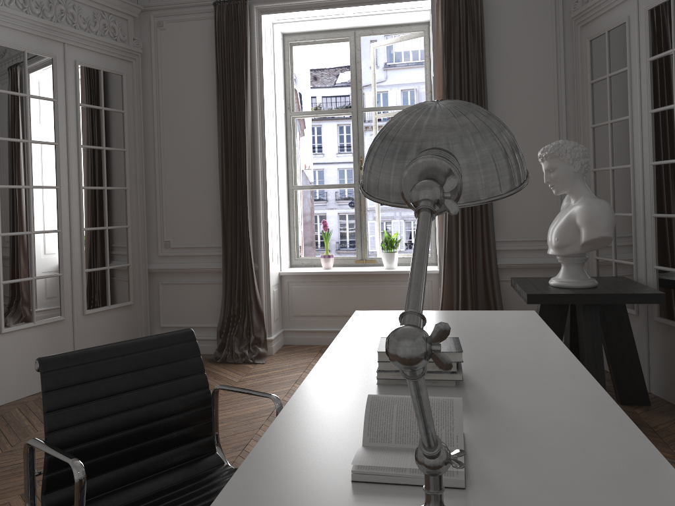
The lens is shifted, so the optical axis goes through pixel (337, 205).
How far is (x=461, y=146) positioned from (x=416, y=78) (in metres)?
8.00

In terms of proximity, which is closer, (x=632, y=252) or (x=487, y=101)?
(x=632, y=252)

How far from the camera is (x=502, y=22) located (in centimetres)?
480

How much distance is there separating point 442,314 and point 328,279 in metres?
2.63

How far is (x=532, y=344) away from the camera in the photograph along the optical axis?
2.22 metres

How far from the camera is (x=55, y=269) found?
4.42 metres

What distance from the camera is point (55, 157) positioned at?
4.44m

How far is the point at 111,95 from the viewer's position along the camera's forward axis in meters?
4.95

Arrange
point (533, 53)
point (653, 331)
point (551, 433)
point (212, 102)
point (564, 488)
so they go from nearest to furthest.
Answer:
point (564, 488) < point (551, 433) < point (653, 331) < point (533, 53) < point (212, 102)

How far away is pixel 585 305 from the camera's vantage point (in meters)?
3.47

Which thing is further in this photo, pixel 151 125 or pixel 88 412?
pixel 151 125

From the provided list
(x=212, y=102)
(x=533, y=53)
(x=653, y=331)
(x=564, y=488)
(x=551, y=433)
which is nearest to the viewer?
(x=564, y=488)

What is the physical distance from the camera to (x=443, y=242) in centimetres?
478

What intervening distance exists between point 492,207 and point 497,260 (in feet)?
1.45

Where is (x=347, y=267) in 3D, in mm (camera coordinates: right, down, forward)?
(93, 600, 5683)

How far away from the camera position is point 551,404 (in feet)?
5.16

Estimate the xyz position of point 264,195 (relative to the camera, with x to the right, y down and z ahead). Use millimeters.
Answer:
(-649, -92, 5146)

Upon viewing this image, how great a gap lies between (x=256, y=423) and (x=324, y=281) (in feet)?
6.73

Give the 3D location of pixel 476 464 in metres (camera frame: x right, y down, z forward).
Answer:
(0.30, 0.55, 1.23)

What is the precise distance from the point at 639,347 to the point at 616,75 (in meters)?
1.89

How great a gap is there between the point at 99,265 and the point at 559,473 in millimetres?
4347

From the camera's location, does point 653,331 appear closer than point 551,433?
No

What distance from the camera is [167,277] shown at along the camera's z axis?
5.32m
